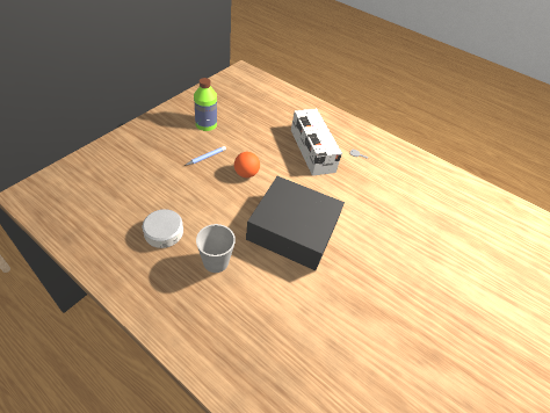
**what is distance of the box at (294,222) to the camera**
81.9 centimeters

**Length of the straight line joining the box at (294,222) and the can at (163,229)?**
28.0 centimeters

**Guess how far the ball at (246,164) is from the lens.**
93.1 centimeters

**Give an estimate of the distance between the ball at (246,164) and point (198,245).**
26.4 centimeters

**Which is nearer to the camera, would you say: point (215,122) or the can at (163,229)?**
the can at (163,229)

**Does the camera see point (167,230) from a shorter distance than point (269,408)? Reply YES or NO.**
NO

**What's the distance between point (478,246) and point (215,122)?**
74.4 centimeters

